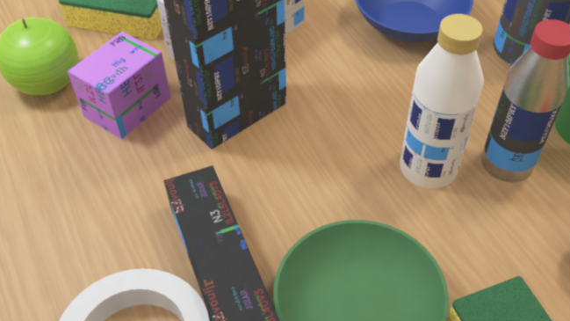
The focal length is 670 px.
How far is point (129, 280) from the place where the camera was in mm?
501

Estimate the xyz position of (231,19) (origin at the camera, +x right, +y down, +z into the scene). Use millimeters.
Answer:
(-42, -111, 532)

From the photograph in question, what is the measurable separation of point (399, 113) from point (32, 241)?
34.9cm

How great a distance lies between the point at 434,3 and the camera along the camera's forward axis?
0.74 m

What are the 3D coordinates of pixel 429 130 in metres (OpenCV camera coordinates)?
(0.116, -0.024, 0.531)

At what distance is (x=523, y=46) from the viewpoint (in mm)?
656

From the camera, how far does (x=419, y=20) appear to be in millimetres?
727

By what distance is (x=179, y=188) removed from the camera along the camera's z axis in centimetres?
54.2

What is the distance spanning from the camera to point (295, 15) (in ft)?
2.34

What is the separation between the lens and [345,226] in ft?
1.73

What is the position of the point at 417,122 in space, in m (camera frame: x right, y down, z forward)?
(0.107, -0.030, 0.536)

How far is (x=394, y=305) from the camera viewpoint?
1.658ft

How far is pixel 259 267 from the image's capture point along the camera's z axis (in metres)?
0.53

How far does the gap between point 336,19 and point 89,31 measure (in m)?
0.27
